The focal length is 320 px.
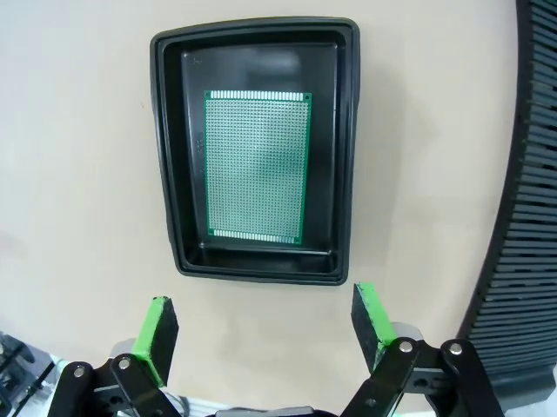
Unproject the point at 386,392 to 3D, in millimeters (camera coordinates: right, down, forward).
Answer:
(30, 49, 75)

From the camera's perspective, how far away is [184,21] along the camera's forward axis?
0.20 meters

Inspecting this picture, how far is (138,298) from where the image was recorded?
12.12 inches

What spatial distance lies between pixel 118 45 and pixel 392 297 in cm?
32.5

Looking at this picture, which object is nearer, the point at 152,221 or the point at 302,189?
the point at 302,189

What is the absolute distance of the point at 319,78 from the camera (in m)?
0.20

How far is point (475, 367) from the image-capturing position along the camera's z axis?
78mm

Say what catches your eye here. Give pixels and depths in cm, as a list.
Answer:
- long black ribbed rack (531, 174): 18.9 cm

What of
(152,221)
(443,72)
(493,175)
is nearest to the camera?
(443,72)

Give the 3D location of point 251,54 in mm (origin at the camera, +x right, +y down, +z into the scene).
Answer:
(-20, -116, 205)

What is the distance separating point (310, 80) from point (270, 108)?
0.04m

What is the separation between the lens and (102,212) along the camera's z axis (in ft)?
0.89

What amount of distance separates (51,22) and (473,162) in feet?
1.31

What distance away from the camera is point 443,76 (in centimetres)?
19.3

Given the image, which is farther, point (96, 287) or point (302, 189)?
point (96, 287)

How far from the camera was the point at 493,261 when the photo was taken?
8.95 inches

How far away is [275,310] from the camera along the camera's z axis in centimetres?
28.8

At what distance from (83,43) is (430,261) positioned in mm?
361
